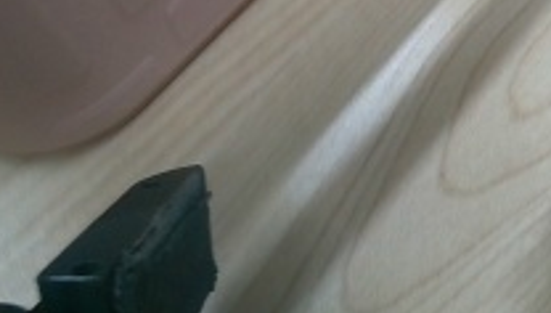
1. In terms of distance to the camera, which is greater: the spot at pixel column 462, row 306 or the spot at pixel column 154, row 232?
The spot at pixel column 462, row 306
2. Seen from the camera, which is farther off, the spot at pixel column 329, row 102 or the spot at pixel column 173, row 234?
The spot at pixel column 329, row 102
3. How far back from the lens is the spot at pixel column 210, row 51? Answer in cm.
13.1 cm
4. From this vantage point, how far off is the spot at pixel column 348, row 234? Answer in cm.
10.8 cm
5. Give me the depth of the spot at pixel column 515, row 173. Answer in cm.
10.6 cm
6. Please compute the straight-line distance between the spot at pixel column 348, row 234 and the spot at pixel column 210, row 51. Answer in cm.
5.2 cm
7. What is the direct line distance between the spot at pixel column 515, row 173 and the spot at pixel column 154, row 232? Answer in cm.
6.9 cm
